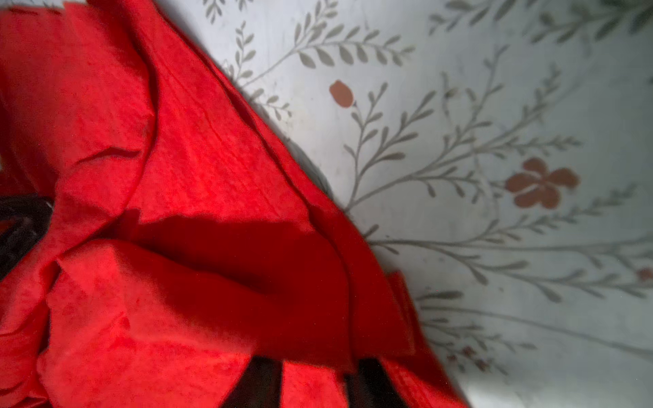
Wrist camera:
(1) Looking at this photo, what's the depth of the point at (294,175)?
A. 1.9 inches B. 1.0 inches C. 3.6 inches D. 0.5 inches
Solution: C
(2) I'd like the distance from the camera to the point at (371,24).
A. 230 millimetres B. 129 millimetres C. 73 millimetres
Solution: C
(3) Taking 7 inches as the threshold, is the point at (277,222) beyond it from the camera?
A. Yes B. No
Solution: B
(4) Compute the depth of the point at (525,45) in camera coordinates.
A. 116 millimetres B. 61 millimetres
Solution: B
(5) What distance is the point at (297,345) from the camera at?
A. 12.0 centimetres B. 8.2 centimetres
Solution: B
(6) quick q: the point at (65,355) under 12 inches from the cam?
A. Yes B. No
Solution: A
